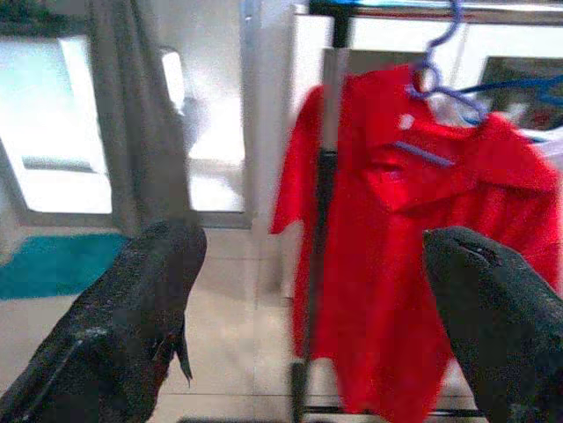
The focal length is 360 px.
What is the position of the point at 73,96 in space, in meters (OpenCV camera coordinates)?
(-0.724, -0.393, 1.224)

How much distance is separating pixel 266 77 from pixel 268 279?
0.65 meters

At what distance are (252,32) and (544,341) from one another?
1.17 meters

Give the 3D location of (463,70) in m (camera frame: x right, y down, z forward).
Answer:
(0.387, -0.306, 0.783)

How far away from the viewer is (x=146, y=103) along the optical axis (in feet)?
3.33

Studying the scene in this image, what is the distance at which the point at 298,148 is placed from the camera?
553 millimetres

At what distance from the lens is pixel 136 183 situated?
3.808 ft

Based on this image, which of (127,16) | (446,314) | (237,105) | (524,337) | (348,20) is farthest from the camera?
(237,105)

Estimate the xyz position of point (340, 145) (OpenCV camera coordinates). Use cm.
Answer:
(7.3, -8.7, 47.9)

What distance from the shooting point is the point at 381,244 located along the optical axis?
0.49 metres

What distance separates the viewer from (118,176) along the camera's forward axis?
3.750 feet

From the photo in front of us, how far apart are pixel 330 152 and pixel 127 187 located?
90.8 centimetres

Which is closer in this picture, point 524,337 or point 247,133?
point 524,337

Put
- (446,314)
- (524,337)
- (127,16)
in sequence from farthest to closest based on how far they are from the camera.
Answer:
(127,16)
(446,314)
(524,337)

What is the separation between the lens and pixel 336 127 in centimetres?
44.0

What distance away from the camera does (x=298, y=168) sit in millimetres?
563

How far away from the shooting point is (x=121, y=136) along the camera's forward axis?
107.2 cm

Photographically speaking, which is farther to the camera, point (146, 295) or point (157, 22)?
point (157, 22)

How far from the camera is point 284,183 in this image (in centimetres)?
58.1

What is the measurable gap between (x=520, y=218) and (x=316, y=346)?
42.3cm

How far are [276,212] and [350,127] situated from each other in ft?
0.68

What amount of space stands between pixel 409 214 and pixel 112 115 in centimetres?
91.7

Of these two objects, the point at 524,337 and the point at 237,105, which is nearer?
the point at 524,337
